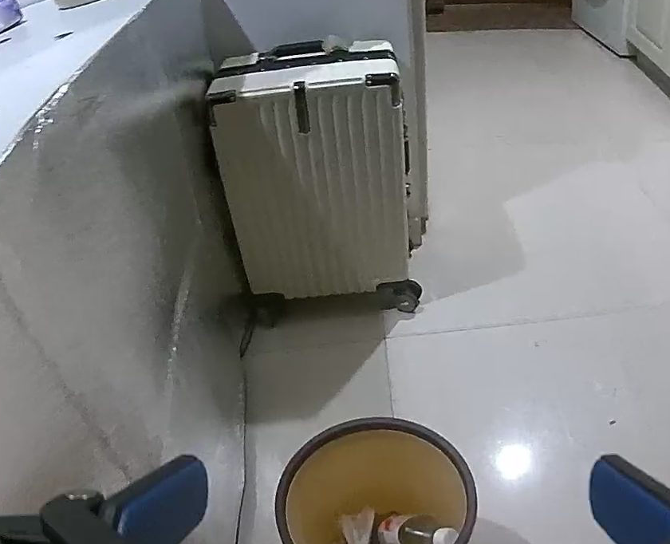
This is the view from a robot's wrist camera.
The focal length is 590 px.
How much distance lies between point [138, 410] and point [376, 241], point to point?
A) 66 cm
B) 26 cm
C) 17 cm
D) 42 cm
A)
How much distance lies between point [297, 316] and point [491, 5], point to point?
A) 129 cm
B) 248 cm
B)
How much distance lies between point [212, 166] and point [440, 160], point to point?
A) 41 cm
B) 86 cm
B)
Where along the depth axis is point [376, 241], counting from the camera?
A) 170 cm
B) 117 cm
B)
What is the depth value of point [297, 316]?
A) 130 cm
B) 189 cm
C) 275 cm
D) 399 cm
A)
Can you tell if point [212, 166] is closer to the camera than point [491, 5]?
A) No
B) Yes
B)
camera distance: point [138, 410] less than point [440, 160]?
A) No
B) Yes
B)
